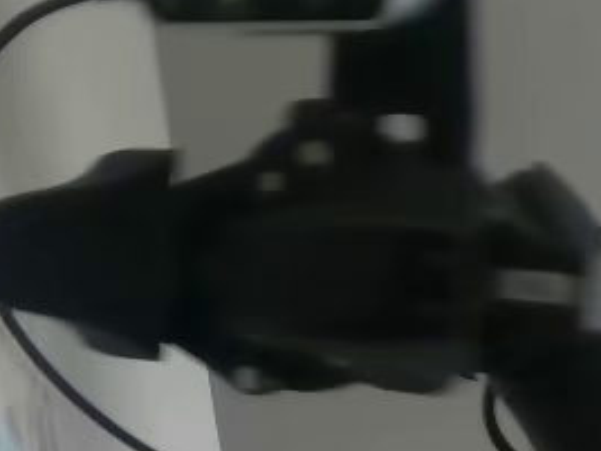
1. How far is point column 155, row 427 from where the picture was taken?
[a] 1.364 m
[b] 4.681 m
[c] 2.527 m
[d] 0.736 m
d
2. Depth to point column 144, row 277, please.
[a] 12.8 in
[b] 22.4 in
a
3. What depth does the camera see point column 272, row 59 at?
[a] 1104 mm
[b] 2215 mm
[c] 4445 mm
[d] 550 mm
a
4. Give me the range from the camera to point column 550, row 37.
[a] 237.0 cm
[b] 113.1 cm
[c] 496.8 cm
b
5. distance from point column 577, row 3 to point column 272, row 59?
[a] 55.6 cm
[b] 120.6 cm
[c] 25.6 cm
c
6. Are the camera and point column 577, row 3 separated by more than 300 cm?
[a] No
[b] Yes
a
